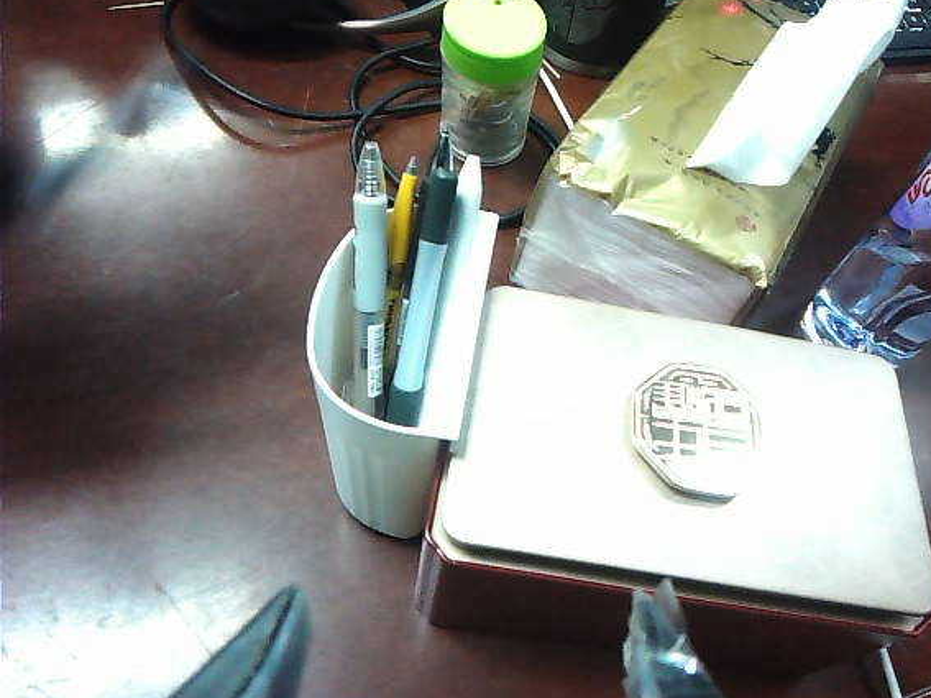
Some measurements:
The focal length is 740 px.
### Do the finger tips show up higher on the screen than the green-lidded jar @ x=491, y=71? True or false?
False.

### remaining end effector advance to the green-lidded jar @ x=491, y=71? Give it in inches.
Roughly 11.9 inches ahead of the tips.

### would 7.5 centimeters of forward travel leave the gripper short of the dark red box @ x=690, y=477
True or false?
true

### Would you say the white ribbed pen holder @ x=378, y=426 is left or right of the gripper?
It's left for the white ribbed pen holder @ x=378, y=426.

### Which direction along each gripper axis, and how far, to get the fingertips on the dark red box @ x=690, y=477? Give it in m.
In the gripper's frame, the offset from the fingertips to the dark red box @ x=690, y=477 is 0.054 meters to the right, 0.078 meters down and 0.107 meters forward.

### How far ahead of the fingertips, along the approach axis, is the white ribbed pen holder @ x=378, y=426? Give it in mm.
About 104 millimeters.

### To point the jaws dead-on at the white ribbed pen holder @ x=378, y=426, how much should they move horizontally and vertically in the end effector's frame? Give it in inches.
The sideways and vertical offset from the gripper's axis to the white ribbed pen holder @ x=378, y=426 is 1.5 inches to the left and 2.3 inches down.

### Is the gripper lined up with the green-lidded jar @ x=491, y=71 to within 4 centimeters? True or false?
true

